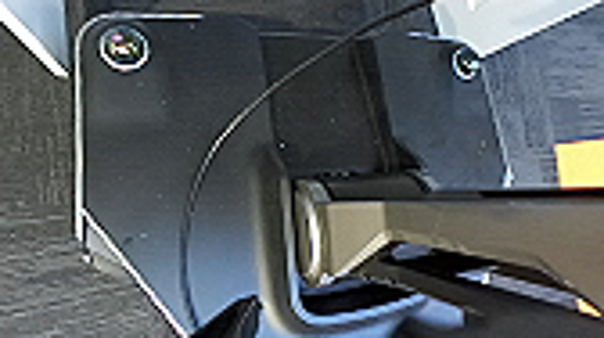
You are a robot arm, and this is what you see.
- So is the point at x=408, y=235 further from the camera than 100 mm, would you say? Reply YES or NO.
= YES
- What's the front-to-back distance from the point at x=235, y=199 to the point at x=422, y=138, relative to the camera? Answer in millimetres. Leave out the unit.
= 116
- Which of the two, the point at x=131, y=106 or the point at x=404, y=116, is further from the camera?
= point at x=404, y=116
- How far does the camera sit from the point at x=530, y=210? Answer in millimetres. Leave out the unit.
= 154
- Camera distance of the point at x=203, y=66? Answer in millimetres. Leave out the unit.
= 427
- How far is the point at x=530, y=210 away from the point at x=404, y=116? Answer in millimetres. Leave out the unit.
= 388
